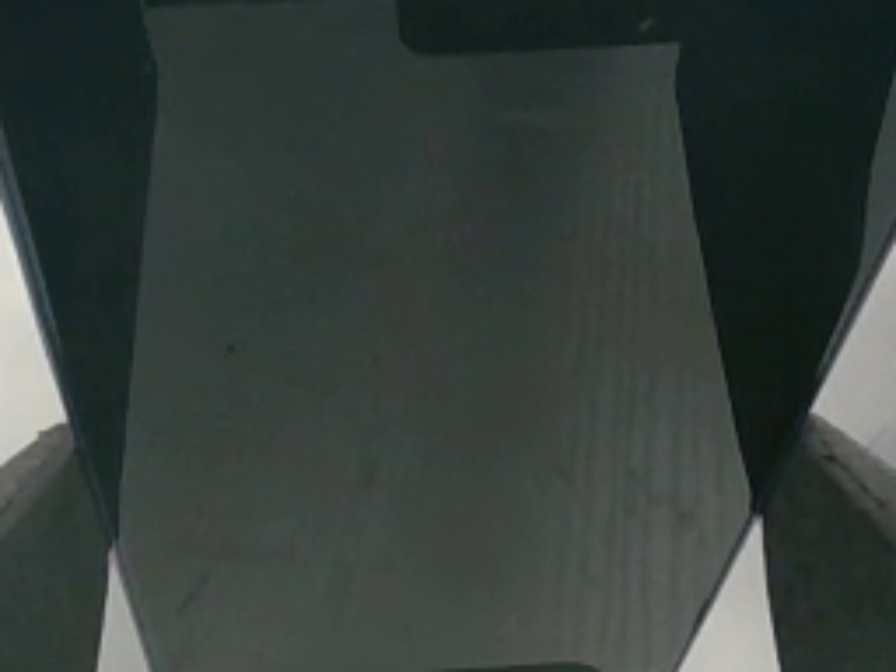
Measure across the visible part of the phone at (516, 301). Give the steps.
True span ≈ 7.0 cm
Opposite edges: (31, 293), (854, 307)
Span in the image = √((854 - 31)² + (307 - 293)²) = 823 px
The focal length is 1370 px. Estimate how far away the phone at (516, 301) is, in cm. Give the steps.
Distance = focal length · true span / span in the image = 1370 · 7.0 / 823 = 11.7 cm
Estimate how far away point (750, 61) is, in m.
0.095
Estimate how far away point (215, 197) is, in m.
0.104
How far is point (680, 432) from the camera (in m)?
0.135
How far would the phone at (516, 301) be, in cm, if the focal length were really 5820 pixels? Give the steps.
Distance = focal length · true span / span in the image = 5820 · 7.0 / 823 = 49.5 cm
